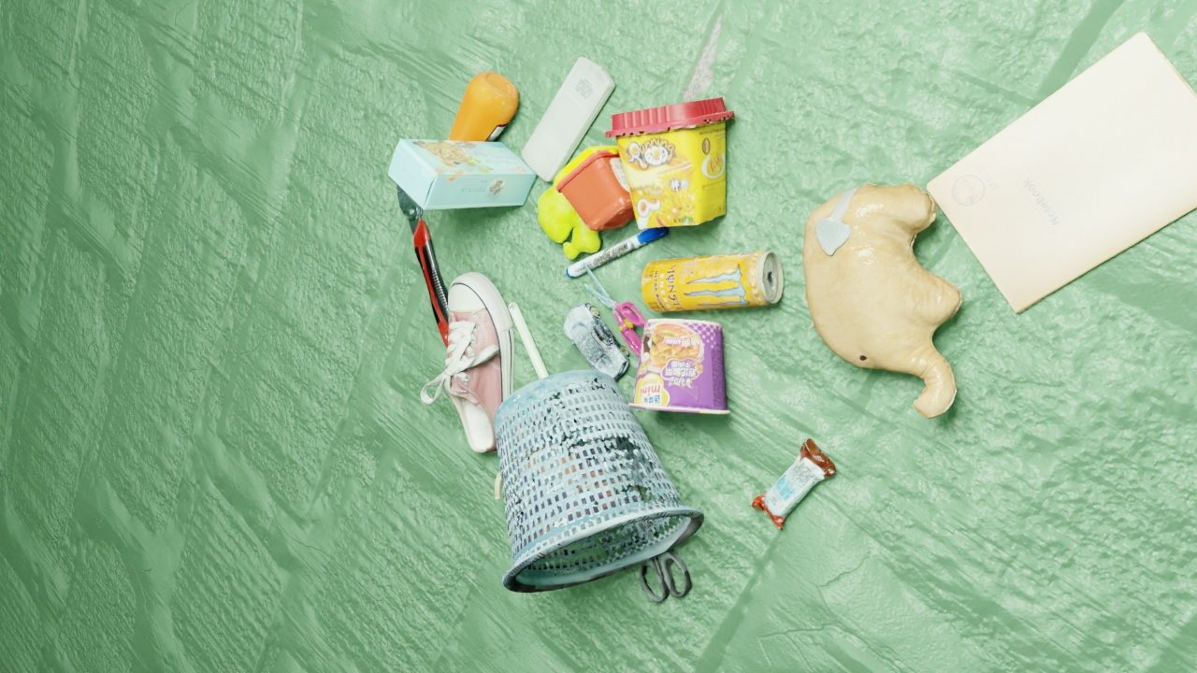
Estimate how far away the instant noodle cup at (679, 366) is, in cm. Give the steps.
Opposite edges: (630, 404), (727, 404)
True span across the line of sight ≈ 10.5 cm
Apparent span = 727 - 630 = 97 px
Focal length ≈ 860 px
Depth = focal length · true span / apparent span = 860 · 10.5 / 97 = 93.1 cm
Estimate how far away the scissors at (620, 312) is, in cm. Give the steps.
Opposite edges: (586, 270), (642, 347)
True span across the line of sight ≈ 11.1 cm
Apparent span = √((642 - 586)² + (347 - 270)²) = 95 px
Depth = focal length · true span / apparent span = 860 · 11.1 / 95 = 100.5 cm
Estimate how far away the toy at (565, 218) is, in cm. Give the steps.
Opposite edges: (541, 194), (596, 252)
True span across the line of sight ≈ 9.7 cm
Apparent span = √((596 - 541)² + (252 - 194)²) = 80 px
Depth = focal length · true span / apparent span = 860 · 9.7 / 80 = 104.3 cm
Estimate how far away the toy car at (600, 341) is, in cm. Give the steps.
Opposite edges: (573, 308), (618, 379)
True span across the line of sight ≈ 10.2 cm
Apparent span = √((618 - 573)² + (379 - 308)²) = 84 px
Depth = focal length · true span / apparent span = 860 · 10.2 / 84 = 104.4 cm
